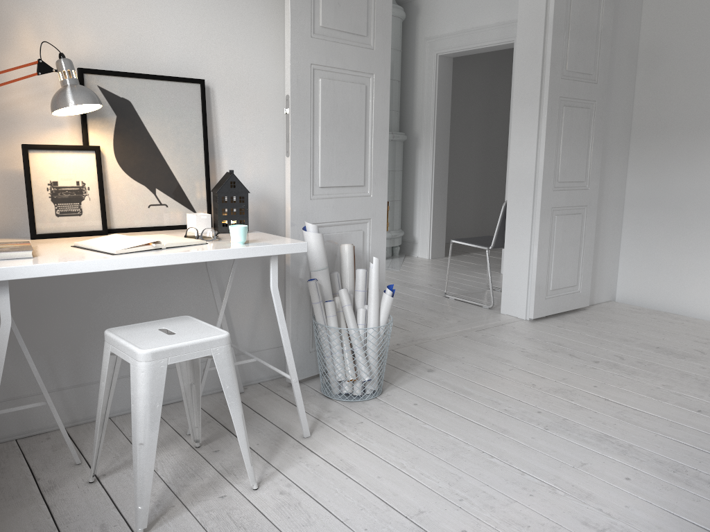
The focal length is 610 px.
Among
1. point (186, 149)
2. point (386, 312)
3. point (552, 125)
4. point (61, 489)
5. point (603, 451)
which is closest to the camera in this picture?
point (61, 489)

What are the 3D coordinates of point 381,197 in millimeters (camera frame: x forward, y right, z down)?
(3199, 139, -348)

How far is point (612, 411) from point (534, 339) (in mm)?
1080

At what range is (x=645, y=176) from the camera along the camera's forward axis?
4.61m

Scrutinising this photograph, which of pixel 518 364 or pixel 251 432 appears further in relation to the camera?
pixel 518 364

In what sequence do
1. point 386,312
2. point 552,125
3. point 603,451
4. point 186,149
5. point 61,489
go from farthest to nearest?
point 552,125
point 386,312
point 186,149
point 603,451
point 61,489

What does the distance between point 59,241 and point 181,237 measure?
412 millimetres

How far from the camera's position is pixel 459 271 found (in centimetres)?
601

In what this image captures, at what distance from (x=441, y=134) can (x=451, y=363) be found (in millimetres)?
3763

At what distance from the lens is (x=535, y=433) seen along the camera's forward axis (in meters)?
2.47

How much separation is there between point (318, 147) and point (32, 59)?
3.92ft

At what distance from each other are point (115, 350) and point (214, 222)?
0.77m

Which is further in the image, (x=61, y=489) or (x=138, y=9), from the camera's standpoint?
(x=138, y=9)

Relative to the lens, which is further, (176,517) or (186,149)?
(186,149)

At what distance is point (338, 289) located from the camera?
9.59ft

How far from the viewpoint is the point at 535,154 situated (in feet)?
13.2

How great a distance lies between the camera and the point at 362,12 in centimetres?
293

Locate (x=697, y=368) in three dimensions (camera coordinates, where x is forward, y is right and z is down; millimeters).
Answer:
(3275, 1822, 560)

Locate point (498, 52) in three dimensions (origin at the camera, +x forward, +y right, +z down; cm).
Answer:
(804, 187, -276)

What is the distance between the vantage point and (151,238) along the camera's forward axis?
6.98 ft

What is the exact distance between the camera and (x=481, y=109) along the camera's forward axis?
8.00 metres

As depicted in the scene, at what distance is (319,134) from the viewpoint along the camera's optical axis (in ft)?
9.31

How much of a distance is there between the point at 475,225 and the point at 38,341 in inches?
260
